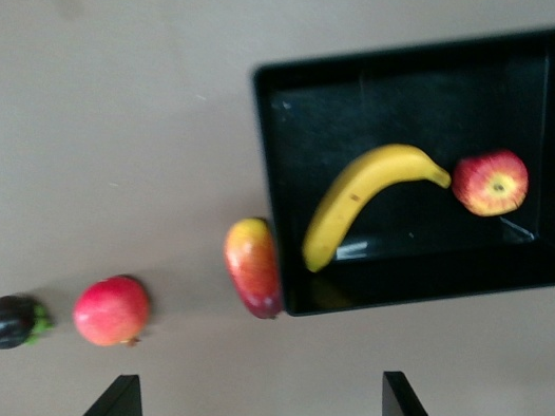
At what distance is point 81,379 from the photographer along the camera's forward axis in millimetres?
551

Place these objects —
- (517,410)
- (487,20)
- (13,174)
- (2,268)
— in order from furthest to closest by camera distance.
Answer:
(517,410), (2,268), (13,174), (487,20)

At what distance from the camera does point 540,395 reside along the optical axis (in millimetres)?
542

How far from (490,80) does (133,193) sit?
0.418 m

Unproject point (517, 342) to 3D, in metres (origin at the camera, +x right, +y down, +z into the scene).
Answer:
(0.319, 0.178, 0.521)

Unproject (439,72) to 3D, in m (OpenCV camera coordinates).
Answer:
(0.174, -0.145, 0.439)

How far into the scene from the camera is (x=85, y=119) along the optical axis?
460 mm

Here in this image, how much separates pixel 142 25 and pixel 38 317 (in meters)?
0.366

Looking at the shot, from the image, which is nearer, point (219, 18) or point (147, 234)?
point (219, 18)

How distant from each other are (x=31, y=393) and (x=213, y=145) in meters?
0.432

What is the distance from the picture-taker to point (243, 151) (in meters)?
0.467

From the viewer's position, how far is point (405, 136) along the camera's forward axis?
45.8cm

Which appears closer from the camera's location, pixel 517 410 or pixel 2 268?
pixel 2 268

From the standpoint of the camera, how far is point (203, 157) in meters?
0.469

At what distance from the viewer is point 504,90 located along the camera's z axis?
0.442 m

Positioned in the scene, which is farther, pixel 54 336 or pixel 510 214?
pixel 54 336

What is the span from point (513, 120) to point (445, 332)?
272 millimetres

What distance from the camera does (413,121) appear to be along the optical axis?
45.4cm

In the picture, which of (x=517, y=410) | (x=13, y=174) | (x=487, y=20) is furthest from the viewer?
(x=517, y=410)

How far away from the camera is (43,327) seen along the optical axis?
1.678 feet

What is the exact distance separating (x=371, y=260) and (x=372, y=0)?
286 millimetres

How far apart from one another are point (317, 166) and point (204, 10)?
0.201 metres

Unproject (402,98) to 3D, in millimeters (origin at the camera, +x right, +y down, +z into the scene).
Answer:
(137, -119, 447)
